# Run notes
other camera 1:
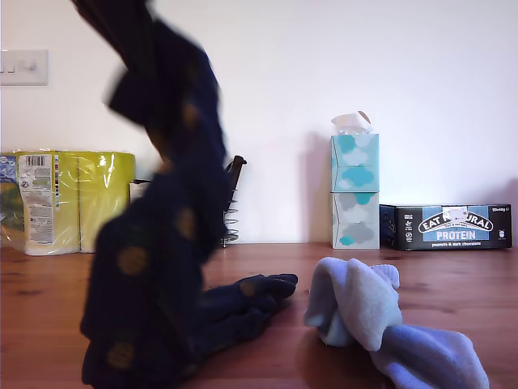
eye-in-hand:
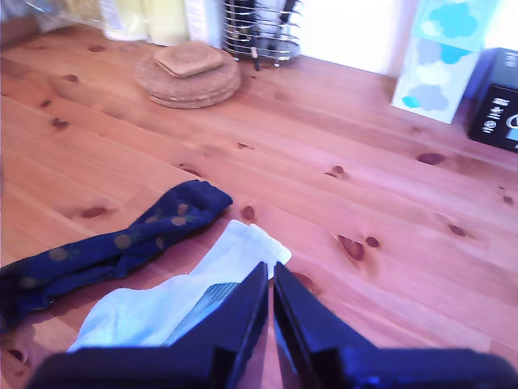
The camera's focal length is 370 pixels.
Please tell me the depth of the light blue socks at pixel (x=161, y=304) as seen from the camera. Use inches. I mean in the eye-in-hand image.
Along the camera's viewing axis, the light blue socks at pixel (x=161, y=304) are 12.1 inches out.
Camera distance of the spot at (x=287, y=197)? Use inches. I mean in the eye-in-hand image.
Looking through the camera, the spot at (x=287, y=197) is about 18.7 inches away.
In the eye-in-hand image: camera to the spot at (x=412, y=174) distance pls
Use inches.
Measured from the camera, the spot at (x=412, y=174) is 20.0 inches away.
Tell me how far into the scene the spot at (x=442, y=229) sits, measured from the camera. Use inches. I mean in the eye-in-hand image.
The photo places the spot at (x=442, y=229) at a depth of 17.2 inches.
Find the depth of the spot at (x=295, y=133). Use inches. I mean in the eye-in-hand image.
The photo places the spot at (x=295, y=133) at a depth of 22.6 inches.
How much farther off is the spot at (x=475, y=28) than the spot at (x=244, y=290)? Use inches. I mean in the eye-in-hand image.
Measured from the camera, the spot at (x=475, y=28) sits behind the spot at (x=244, y=290) by 15.2 inches.
